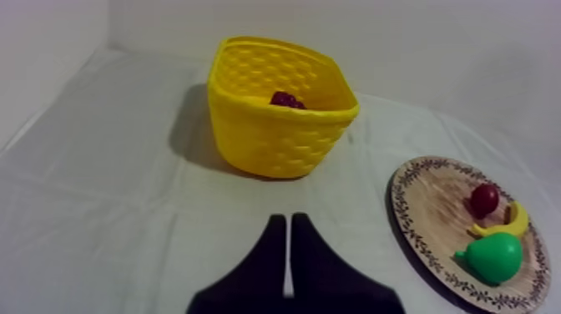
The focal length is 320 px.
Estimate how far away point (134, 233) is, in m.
0.31
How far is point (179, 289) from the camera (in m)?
0.28
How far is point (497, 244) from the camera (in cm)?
33.9
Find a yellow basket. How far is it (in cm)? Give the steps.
Position in the image: (267, 142)
Edges: (208, 93), (346, 127)
Apparent size = √((346 − 208)² + (127 − 93)²) = 142 px
Actual size ≈ 17.0 cm
Depth = focal length × actual size / apparent size = 320 × 17.0 / 142 = 38.3 cm
